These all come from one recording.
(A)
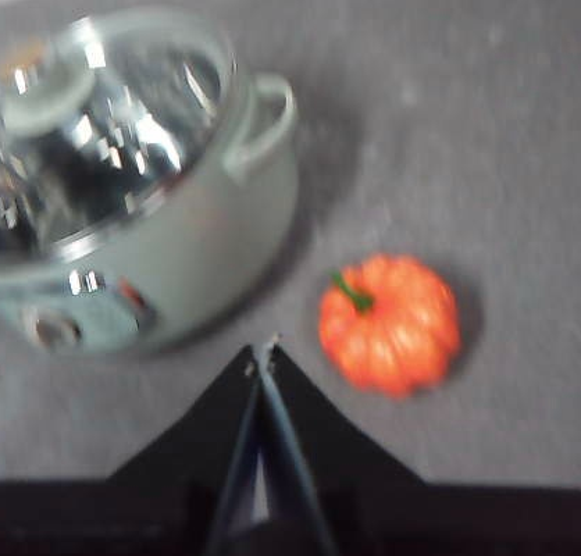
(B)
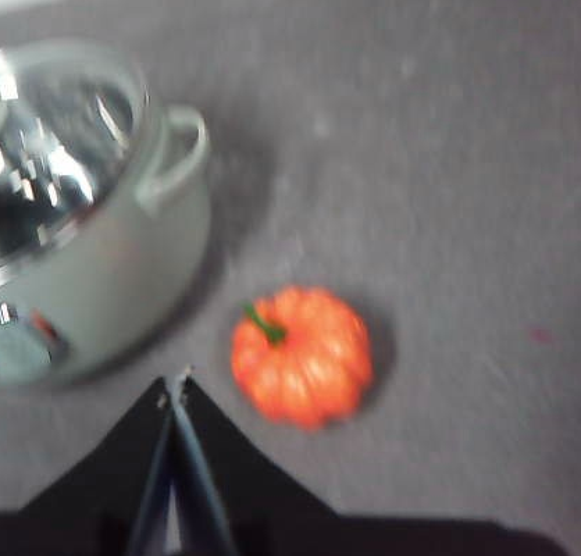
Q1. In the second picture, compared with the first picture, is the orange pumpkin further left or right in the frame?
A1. Left.

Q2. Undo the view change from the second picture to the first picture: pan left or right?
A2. Right.

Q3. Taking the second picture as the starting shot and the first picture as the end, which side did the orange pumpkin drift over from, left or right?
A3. Left.

